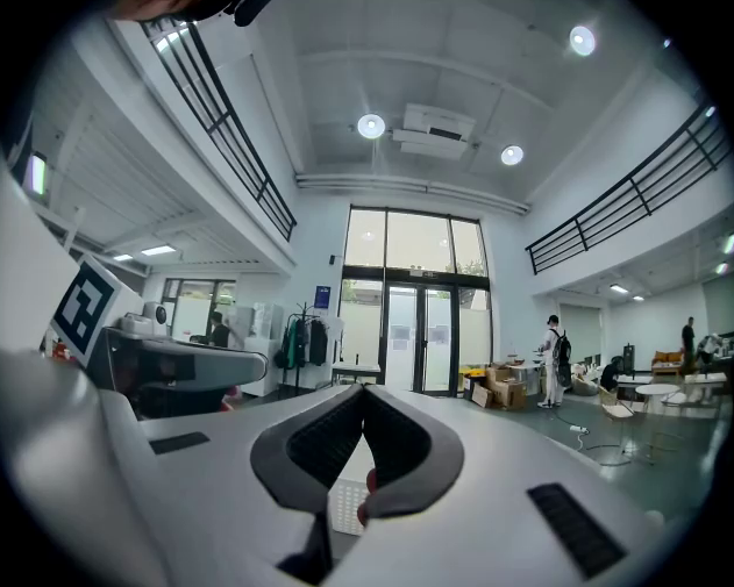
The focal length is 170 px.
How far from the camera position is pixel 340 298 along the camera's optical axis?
11.157 feet

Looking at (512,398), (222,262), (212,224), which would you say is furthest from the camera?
(222,262)

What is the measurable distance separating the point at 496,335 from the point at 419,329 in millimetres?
1735

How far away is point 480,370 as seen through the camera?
3.176m

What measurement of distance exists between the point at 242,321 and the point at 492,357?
5020 millimetres

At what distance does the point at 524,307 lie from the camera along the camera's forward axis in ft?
10.473

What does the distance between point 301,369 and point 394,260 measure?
9.126ft

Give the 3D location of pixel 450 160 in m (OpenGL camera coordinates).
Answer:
(2.066, 3.277, -3.490)

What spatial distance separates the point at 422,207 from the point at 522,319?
11.320 feet

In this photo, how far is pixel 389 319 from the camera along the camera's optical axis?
3.433 metres

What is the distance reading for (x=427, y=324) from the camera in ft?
11.238

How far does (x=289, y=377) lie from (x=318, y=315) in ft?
4.072

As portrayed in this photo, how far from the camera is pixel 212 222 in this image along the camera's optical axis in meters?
1.563

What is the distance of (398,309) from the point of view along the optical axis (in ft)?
11.401

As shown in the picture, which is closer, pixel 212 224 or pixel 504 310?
pixel 212 224

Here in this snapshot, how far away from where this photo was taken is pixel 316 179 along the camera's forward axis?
11.261 feet

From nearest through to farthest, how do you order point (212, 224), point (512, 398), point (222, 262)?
point (212, 224), point (512, 398), point (222, 262)

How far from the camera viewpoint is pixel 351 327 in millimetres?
3345

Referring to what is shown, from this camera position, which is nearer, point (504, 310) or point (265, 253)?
point (265, 253)

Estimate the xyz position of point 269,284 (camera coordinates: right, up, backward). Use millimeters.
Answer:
(-1933, 186, -3207)

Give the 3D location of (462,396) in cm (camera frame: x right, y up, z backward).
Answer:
(202.6, -219.5, -314.0)

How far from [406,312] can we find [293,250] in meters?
2.607
